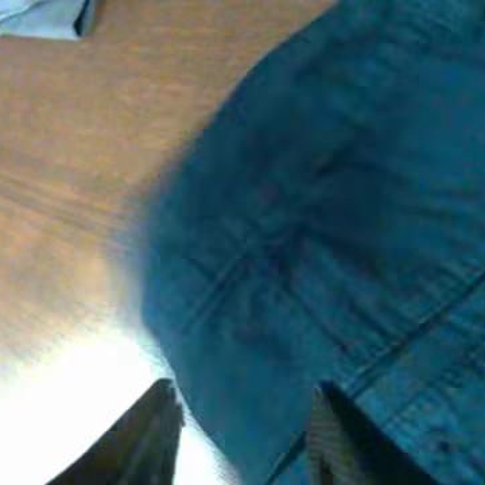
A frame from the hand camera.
> To get my fingers lined up with the navy garment located at (412, 233), which way and how far do I move sideways? (Unit: millimeters) Tell me briefly.
It's 63 mm to the right.
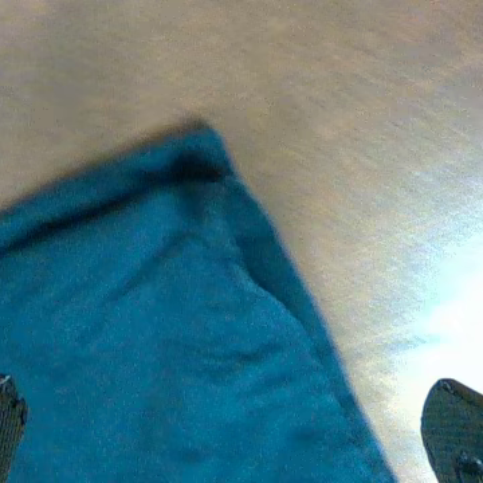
> To get my fingers lined up with the navy garment located at (120, 294), which way and how far do I move sideways? (Unit: millimeters) Tell me briefly.
It's 62 mm to the left.
